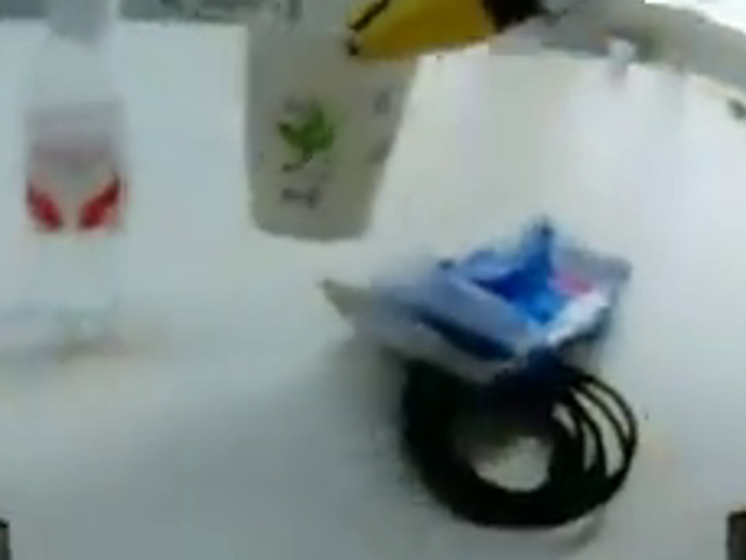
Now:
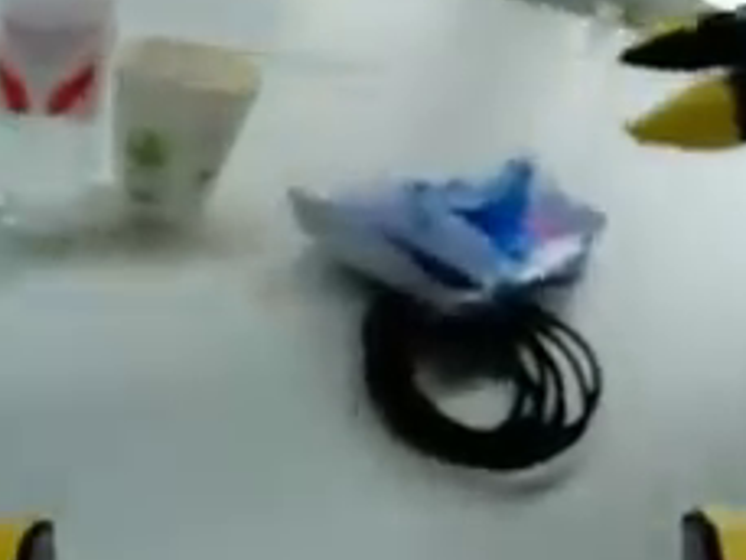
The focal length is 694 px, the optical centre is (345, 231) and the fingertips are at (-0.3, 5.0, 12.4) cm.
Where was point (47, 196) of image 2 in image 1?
[82, 308]
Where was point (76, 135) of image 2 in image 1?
[108, 247]
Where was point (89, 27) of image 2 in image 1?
[111, 144]
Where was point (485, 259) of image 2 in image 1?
[513, 325]
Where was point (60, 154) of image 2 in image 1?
[93, 268]
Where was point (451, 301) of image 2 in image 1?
[485, 371]
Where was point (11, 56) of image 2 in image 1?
[42, 174]
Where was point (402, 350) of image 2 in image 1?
[442, 424]
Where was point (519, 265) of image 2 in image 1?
[547, 326]
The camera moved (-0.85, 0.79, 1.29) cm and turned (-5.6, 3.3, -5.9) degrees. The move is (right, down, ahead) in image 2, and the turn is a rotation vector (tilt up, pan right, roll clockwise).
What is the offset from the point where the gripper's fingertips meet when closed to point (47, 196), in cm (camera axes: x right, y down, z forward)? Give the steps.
Match in image 1: (82, 308)
Lens distortion: too large to triangulate
Depth by eye ≈ 30.7 cm
Right of the camera ≈ -14.1 cm
Down from the camera ≈ -1.6 cm
From the fingertips = (right, down, depth) - fingertips = (-14.1, -1.6, 30.7) - (-0.3, 5.0, 12.4) = (-13.8, -6.6, 18.3) cm
Between the fingers? no
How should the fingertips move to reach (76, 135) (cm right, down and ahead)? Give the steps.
Match in image 1: (108, 247)
Lens distortion: too large to triangulate
Depth by eye ≈ 29.6 cm
Right of the camera ≈ -12.2 cm
Down from the camera ≈ -4.4 cm
From the fingertips = (right, down, depth) - fingertips = (-12.2, -4.4, 29.6) - (-0.3, 5.0, 12.4) = (-11.9, -9.4, 17.2) cm
Between the fingers? no
